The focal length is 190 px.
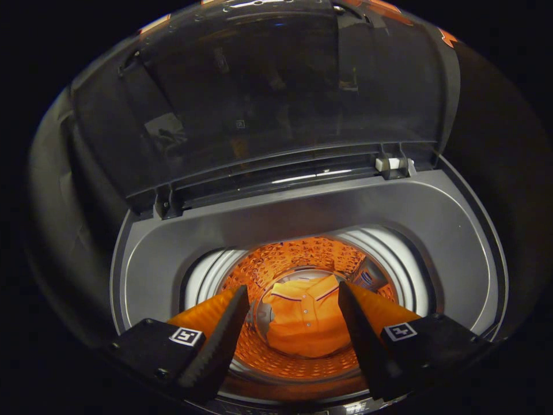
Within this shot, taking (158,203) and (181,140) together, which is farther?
(158,203)

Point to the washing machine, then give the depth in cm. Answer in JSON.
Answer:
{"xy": [437, 241], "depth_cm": 11.7}

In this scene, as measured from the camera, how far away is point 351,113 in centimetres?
12.2

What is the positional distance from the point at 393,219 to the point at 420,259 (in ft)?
0.185

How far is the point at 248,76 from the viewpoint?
0.335 ft

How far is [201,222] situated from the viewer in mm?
159

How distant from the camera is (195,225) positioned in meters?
0.161

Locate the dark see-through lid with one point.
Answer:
(275, 92)

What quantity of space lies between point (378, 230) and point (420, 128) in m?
0.124

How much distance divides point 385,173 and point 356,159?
0.099 feet

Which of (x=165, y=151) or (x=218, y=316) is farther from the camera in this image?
(x=165, y=151)

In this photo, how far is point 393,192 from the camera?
134mm

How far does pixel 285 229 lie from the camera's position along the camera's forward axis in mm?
167

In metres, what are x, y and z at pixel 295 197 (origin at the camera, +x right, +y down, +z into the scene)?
(0.014, -0.008, 0.141)

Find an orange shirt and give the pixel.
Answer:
(304, 323)

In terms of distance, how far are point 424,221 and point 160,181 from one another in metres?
0.254

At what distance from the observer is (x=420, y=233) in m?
0.135

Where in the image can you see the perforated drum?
(292,259)

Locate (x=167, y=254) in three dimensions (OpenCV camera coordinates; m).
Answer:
(-0.116, 0.055, 0.170)

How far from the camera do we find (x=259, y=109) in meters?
0.123

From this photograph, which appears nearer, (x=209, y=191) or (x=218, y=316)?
(x=218, y=316)
